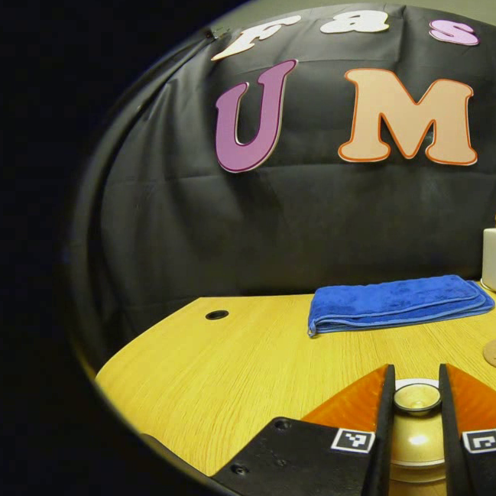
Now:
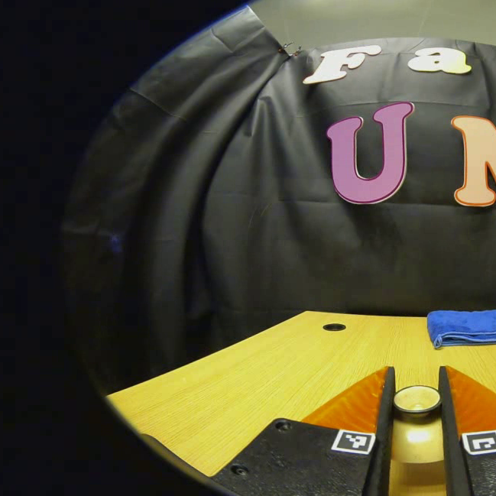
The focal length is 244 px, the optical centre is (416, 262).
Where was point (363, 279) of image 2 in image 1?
[247, 257]
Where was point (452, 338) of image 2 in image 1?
[328, 323]
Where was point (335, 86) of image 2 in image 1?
[238, 58]
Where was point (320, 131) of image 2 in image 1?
[211, 102]
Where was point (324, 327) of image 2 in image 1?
[207, 316]
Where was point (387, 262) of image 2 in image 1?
[269, 235]
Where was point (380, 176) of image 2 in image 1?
[256, 138]
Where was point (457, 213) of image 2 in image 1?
[344, 172]
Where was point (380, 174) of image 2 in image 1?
[256, 136]
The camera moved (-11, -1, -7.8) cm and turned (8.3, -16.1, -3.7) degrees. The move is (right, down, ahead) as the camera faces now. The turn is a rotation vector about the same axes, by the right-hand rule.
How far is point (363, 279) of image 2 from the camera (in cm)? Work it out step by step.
Match in image 1: (247, 257)
Lens distortion: too large to triangulate
Estimated depth: about 65.7 cm
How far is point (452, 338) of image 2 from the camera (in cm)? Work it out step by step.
Match in image 1: (328, 323)
Lens distortion: too large to triangulate
Estimated depth: about 44.7 cm
